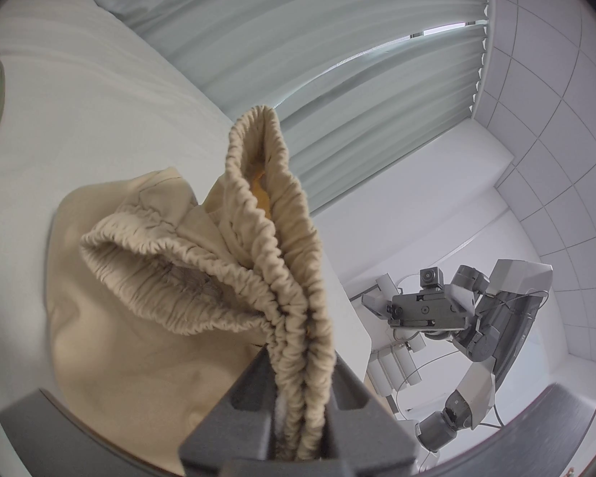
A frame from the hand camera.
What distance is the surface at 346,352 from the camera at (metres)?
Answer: 0.536
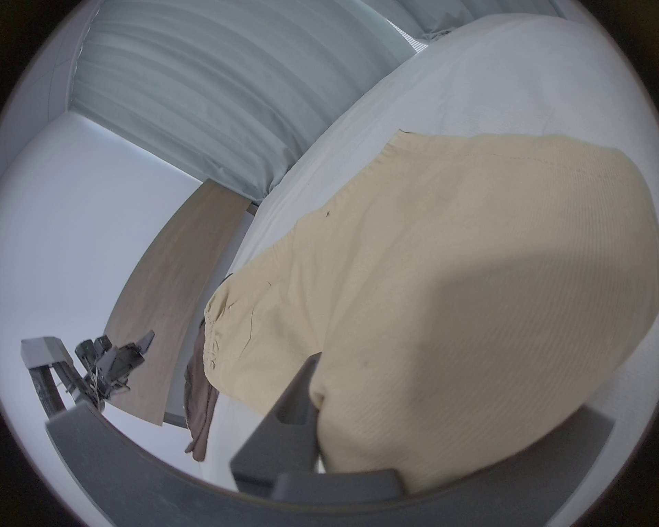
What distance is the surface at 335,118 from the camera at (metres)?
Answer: 0.833
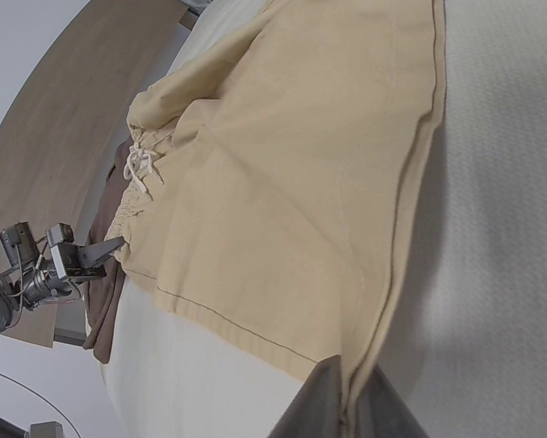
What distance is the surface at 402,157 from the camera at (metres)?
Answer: 0.090
